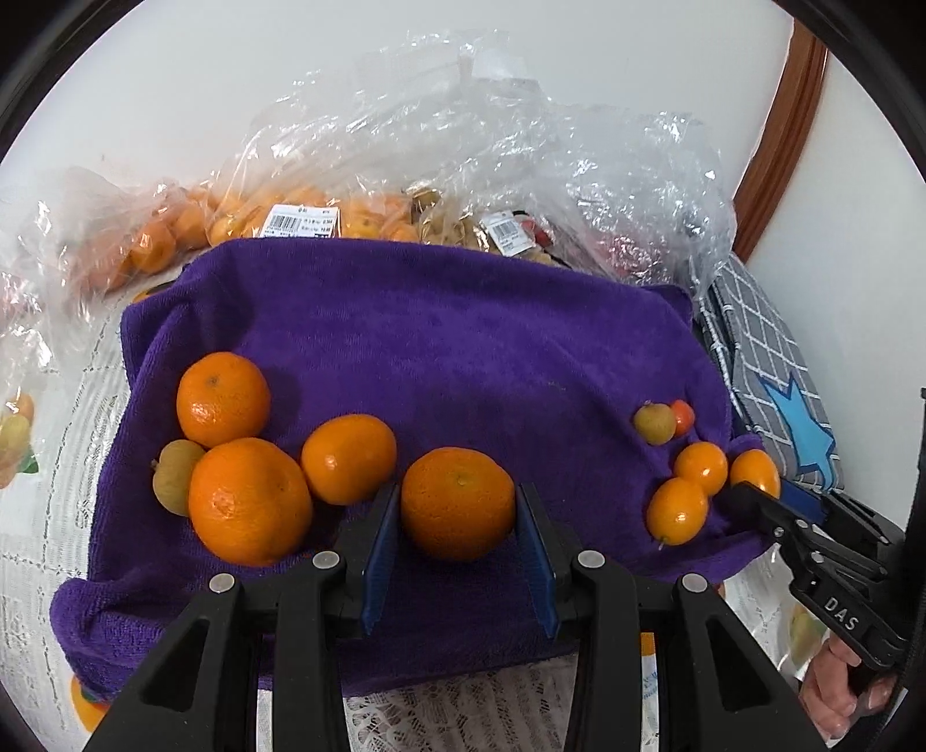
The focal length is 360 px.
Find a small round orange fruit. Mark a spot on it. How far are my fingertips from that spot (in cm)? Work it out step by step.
Where the fingertips would meet: at (456, 493), depth: about 13.1 cm
Small round orange fruit: at (348, 455), depth: about 11.5 cm
Ahead = object depth - fingertip depth = 11.5 - 13.1 = -1.6 cm
Right of the fingertips: about -3.6 cm
Down from the fingertips: about -1.7 cm
Distance = sqrt(ahead^2 + right^2 + down^2) = sqrt((-1.6)^2 + (-3.6)^2 + (-1.7)^2) = 4.3 cm
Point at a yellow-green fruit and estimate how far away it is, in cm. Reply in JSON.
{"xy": [178, 458], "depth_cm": 9.6}
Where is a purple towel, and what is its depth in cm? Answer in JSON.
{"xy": [525, 364], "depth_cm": 20.2}
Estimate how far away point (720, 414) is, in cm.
19.1
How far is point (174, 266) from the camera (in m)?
0.19
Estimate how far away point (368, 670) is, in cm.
9.2
